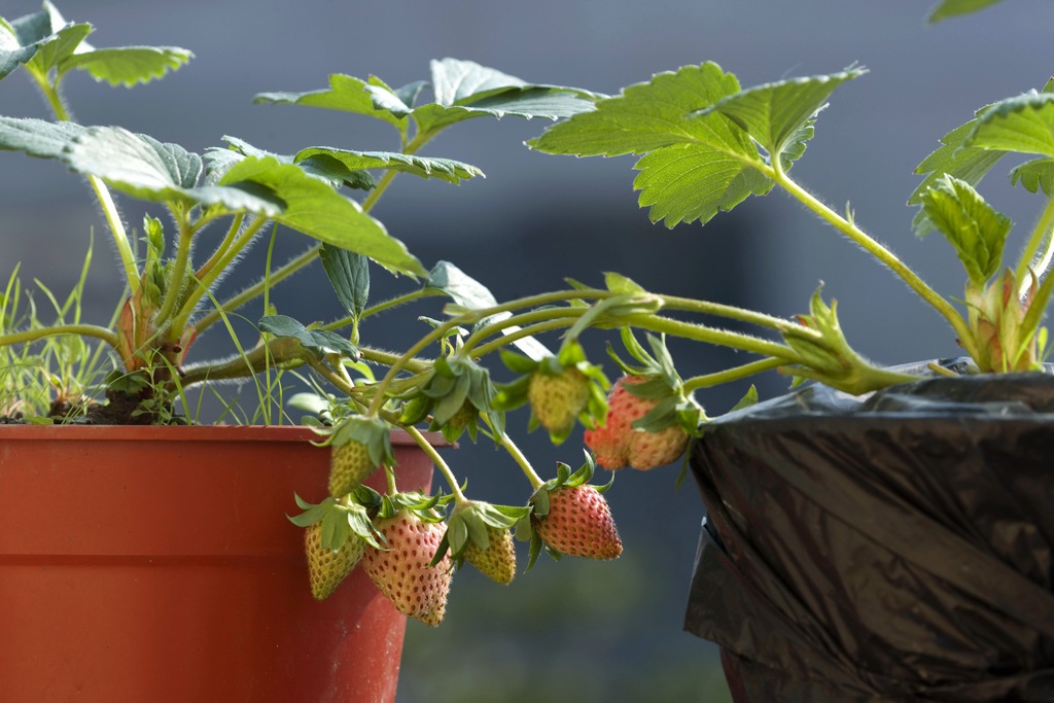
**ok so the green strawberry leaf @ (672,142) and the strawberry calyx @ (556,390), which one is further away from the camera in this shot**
The green strawberry leaf, I'd say.

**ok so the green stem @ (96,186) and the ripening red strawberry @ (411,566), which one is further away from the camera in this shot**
The green stem, I'd say.

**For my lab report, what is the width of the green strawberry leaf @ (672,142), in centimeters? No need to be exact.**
5 centimeters, roughly.

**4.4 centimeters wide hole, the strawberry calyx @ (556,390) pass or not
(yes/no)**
Yes

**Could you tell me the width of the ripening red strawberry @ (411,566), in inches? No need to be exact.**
roughly 1 inch

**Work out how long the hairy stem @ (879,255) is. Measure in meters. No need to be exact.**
I make the hairy stem @ (879,255) about 0.08 meters.

